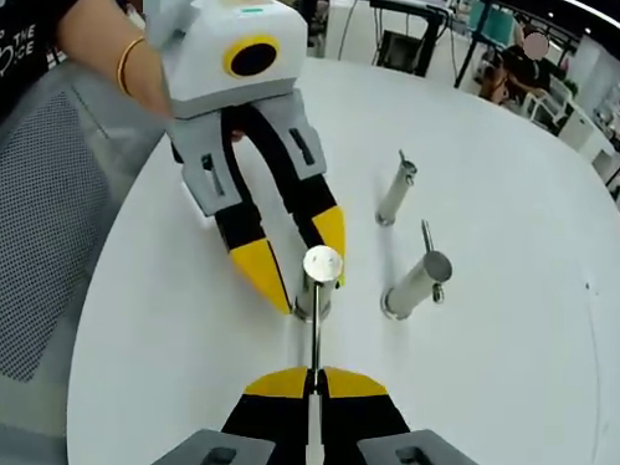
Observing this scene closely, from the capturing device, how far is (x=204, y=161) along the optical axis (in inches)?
5.29

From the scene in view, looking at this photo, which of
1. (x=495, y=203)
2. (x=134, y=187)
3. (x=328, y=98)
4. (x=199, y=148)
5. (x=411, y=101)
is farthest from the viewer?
(x=411, y=101)

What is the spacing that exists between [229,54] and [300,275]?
152 millimetres

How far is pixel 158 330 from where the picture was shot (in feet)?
0.517

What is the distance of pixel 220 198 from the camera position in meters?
0.134

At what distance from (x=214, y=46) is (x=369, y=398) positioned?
151 mm

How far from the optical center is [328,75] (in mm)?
410

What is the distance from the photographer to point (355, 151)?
0.283m

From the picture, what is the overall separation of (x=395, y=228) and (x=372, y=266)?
0.157ft

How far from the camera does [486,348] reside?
167 mm

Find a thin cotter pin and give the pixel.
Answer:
(314, 327)

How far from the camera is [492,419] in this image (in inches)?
5.17

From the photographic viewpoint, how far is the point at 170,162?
0.255m

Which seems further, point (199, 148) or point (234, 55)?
point (199, 148)

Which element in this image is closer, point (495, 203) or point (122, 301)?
point (122, 301)

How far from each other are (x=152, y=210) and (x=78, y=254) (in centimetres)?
10.6

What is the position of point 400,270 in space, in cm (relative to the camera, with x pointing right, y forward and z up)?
(7.3, 20.2, -3.0)

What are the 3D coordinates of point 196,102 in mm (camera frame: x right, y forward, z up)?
(-58, 117, 69)
